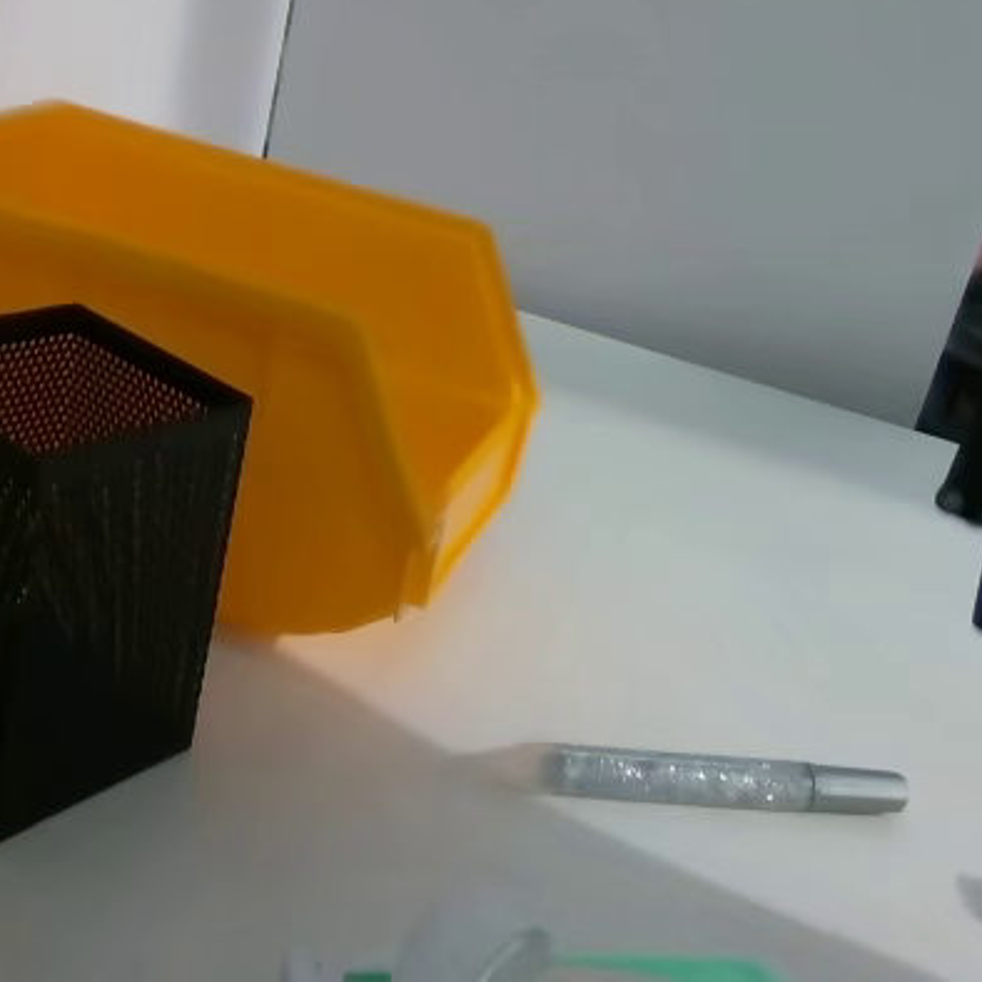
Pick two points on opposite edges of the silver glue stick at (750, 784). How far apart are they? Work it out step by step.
Physical size ≈ 13.5 cm
Edges: (466, 763), (909, 796)
Size in pixels = sqrt((909 - 466)^2 + (796 - 763)^2) = 444 px
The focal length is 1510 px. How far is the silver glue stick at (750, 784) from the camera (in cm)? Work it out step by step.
Depth = focal length * physical size / size in pixels = 1510 * 13.5 / 444 = 45.9 cm
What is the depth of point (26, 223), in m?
0.45
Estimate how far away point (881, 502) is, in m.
0.70
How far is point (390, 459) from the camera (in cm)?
43.2
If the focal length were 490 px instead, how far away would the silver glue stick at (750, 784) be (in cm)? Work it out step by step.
Depth = focal length * physical size / size in pixels = 490 * 13.5 / 444 = 14.9 cm
